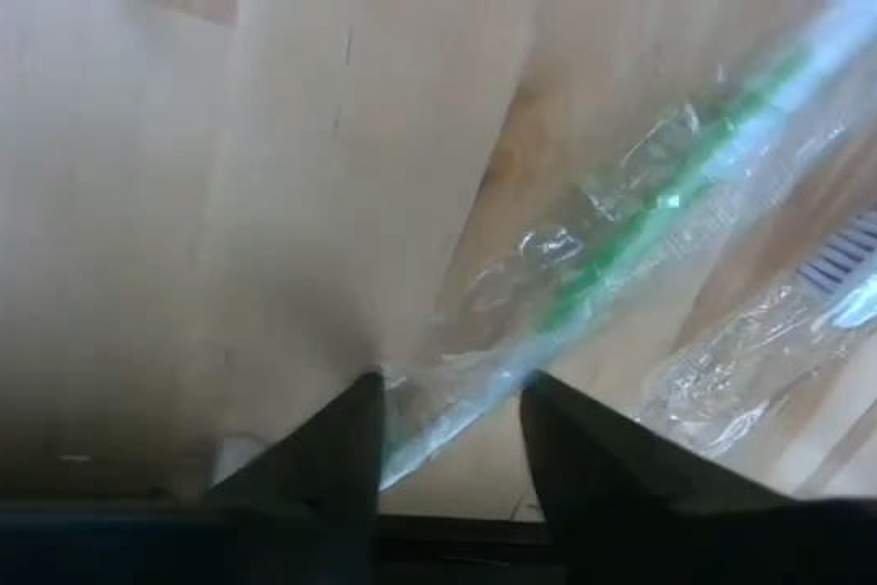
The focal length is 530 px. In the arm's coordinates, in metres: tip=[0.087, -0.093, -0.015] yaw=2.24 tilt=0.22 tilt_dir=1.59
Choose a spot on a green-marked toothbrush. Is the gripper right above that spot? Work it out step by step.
Green-marked toothbrush: pixel (627, 244)
Spot straight below the gripper: (451, 372)
Error right in the picture ≈ 0.037 m
Error up in the picture ≈ 0.027 m
Picture right, in the arm's axes = (cos(yaw), sin(yaw)) = (cos(2.24), sin(2.24)) = (-0.620, 0.784)
Picture up, in the arm's axes = (-sin(yaw), cos(yaw)) = (-0.784, -0.620)
Move = error right · picture right + error up · picture up = 0.037 · (-0.620, 0.784) + 0.027 · (-0.784, -0.620) = (-0.044, 0.012) m
New position = tip + move = (0.087, -0.093) + (-0.044, 0.012) = (0.043, -0.081) m
Distance to move = √((-0.044)² + 0.012²) = 0.046 m
Lined up (within 0.02 m)? 0.046 ≥ 0.02, so no
